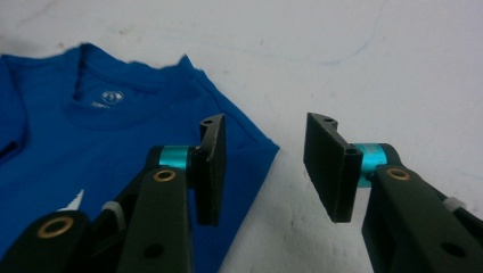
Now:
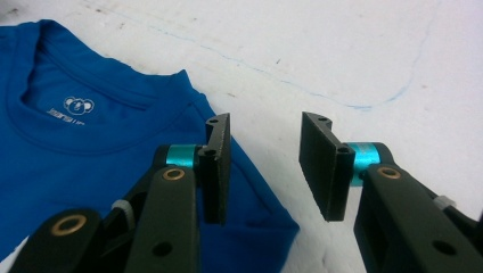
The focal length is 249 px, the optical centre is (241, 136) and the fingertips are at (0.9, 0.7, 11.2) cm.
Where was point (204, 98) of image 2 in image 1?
[203, 73]
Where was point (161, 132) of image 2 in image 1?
[173, 103]
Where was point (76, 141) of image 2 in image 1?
[112, 120]
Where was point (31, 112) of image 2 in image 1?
[80, 105]
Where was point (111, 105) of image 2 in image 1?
[135, 93]
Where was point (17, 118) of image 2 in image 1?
[69, 112]
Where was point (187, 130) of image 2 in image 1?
[192, 97]
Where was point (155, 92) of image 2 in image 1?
[167, 78]
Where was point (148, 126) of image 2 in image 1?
[163, 101]
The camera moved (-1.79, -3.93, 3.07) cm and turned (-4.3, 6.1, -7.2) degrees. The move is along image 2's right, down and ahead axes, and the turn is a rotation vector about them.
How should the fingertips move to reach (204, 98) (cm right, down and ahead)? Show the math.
Match in image 1: (203, 73)
Lens distortion: small
Without the rotation = (203, 73) rotated by (4.3, -6.1, 7.2) degrees = (184, 45)
Parallax in y = 45 - 98 = -53 px
Pixels from centre = 45 - 136 = -91 px
Depth = (focal length * move down - pixels from centre * move ahead) / parallax = (249 * (-3.93) - (-91) * 3.07) / (-53) = (-978.57 - (-279.37)) / (-53) = -699.2 / (-53) = 13.2 cm
Right of the camera = (x - centre x) * depth / focal length = (204 - 241) * 13.2 / 249 = -2.0 cm
Down from the camera = (y - centre y) * depth / focal length = (98 - 136) * 13.2 / 249 = -2.0 cm
From the fingertips = (right, down, depth) - fingertips = (-2.0, -2.0, 13.2) - (0.9, 0.7, 11.2) = (-2.9, -2.7, 2.0) cm
Between the fingers? no
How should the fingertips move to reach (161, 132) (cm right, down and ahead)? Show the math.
Match in image 1: (173, 103)
Lens distortion: small
Without the rotation = (173, 103) rotated by (4.3, -6.1, 7.2) degrees = (149, 72)
Parallax in y = 72 - 132 = -60 px
Pixels from centre = 72 - 136 = -64 px
Depth = (focal length * move down - pixels from centre * move ahead) / parallax = (249 * (-3.93) - (-64) * 3.07) / (-60) = (-978.57 - (-196.48)) / (-60) = -782.09 / (-60) = 13.0 cm
Right of the camera = (x - centre x) * depth / focal length = (161 - 241) * 13.0 / 249 = -4.2 cm
Down from the camera = (y - centre y) * depth / focal length = (132 - 136) * 13.0 / 249 = -0.2 cm
From the fingertips = (right, down, depth) - fingertips = (-4.2, -0.2, 13.0) - (0.9, 0.7, 11.2) = (-5.1, -0.9, 1.8) cm
Between the fingers? no
